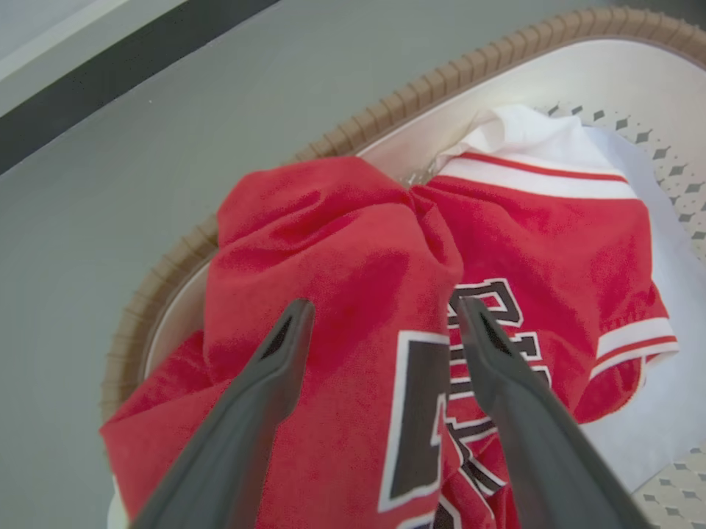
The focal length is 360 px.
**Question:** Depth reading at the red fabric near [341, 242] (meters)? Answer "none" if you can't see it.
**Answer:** 0.109 metres

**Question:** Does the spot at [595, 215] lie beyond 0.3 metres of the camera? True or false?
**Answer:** false

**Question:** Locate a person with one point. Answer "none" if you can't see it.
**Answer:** none

